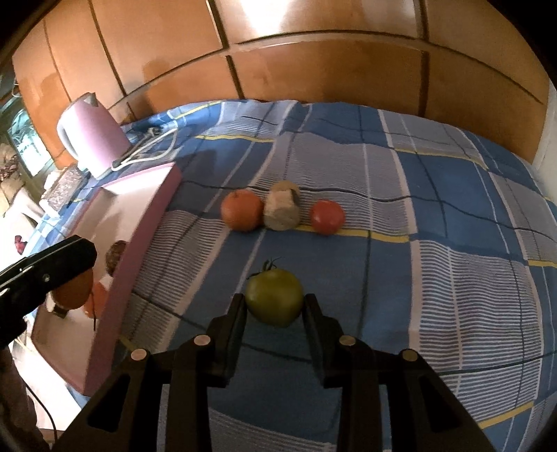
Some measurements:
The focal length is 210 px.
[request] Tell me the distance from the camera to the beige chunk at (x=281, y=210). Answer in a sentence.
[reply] The depth is 17.2 cm.
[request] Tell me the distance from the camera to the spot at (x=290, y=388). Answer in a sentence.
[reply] The depth is 10.8 cm.
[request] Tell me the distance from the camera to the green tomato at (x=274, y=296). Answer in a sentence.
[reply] The depth is 10.7 cm.
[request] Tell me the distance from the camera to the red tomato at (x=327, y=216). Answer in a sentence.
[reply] The depth is 16.7 cm.
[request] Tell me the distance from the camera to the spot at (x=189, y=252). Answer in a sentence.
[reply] The depth is 19.1 cm.
